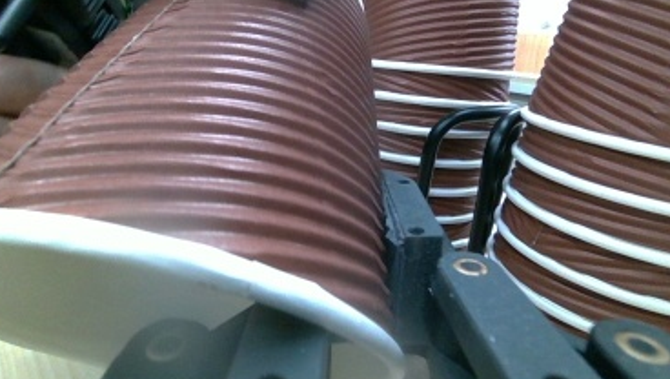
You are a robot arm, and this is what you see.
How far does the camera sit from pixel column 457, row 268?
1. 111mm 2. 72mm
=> 2.
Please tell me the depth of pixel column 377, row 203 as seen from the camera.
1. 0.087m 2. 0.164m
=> 1.
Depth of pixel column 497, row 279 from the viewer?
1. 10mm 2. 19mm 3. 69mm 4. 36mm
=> 3.
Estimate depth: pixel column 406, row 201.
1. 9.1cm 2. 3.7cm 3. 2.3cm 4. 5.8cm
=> 1.
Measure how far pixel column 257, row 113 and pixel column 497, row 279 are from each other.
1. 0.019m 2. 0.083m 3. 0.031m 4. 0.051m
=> 4.
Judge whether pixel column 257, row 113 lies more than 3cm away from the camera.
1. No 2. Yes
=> 2.
